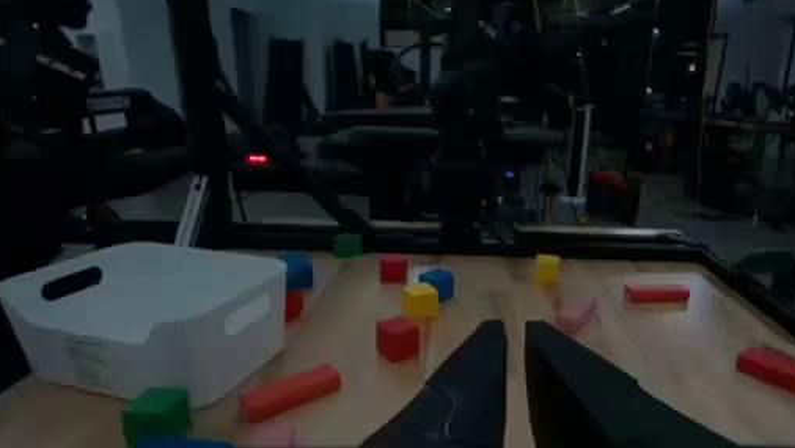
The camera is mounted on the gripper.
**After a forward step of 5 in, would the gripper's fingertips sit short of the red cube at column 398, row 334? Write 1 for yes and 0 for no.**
1

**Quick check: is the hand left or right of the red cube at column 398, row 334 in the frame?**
right

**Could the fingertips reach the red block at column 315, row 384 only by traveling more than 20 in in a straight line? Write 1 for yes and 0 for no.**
0

